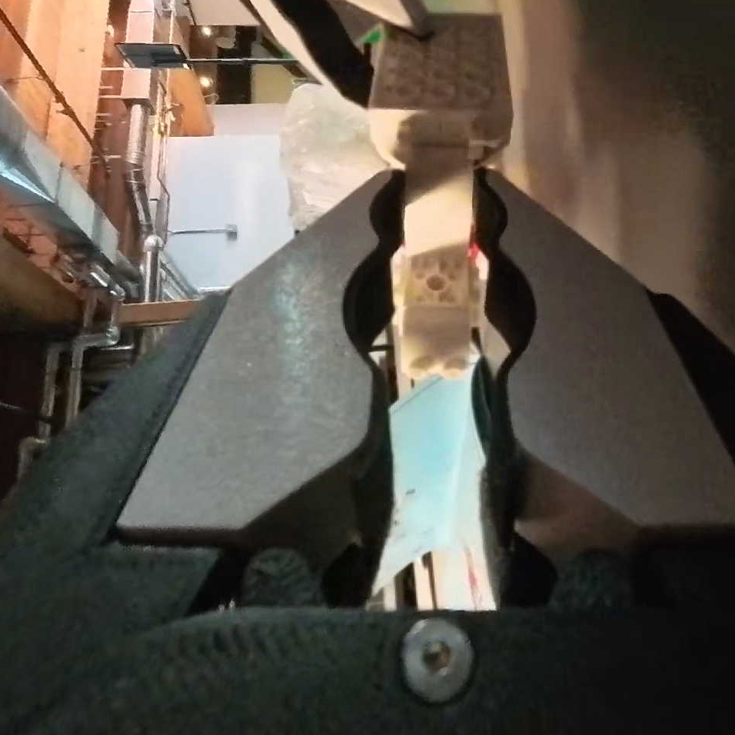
depth diff point column 559, row 236 - point column 15, row 646: 3.7 cm
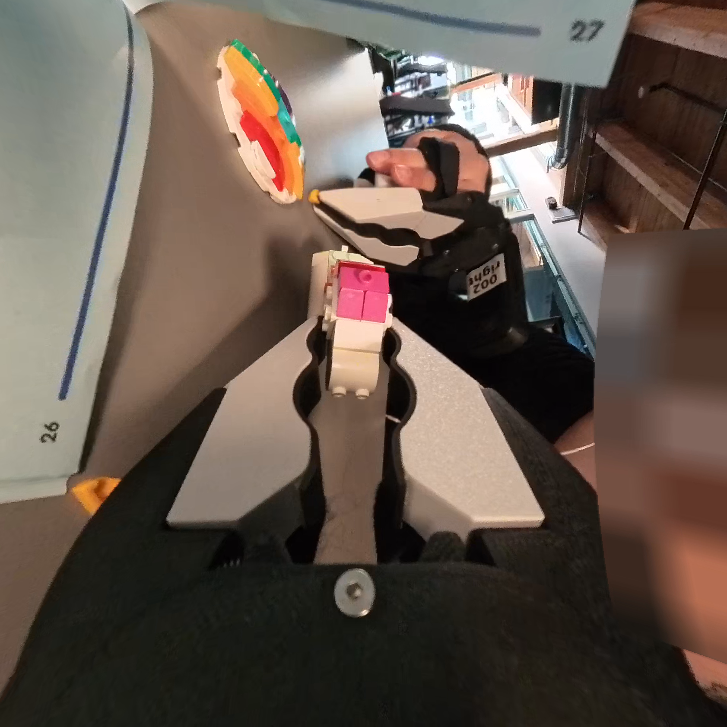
depth diff point column 633, row 154 - point column 252, row 535: 421.3 cm
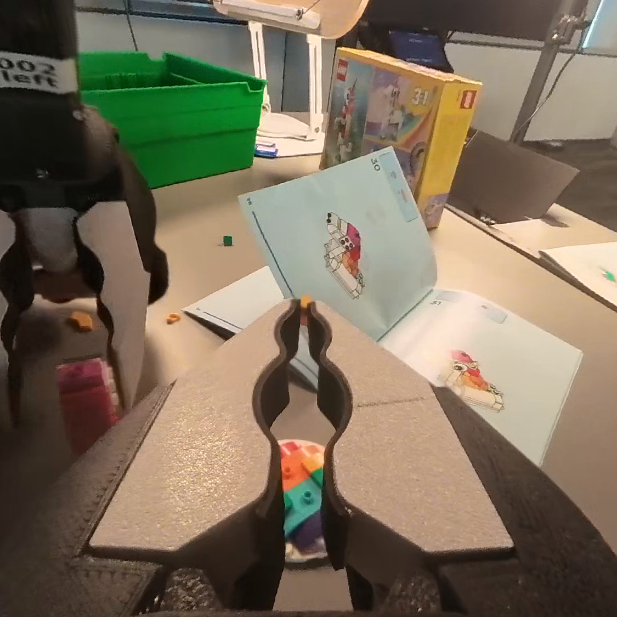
depth diff point column 171, row 26 - point column 284, row 536: 247.3 cm
